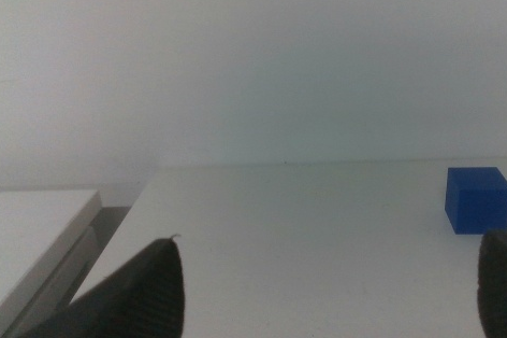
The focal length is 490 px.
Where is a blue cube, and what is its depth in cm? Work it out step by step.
Position in the image: (478, 187)
Endpoints: (478, 167), (478, 233)
Span in the image = 233 - 167 = 66 px
Real span ≈ 6.6 cm
Distance = focal length * real span / span in the image = 490 * 6.6 / 66 = 49.0 cm
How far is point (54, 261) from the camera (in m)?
0.496
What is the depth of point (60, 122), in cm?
62.8
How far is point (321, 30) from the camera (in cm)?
58.5
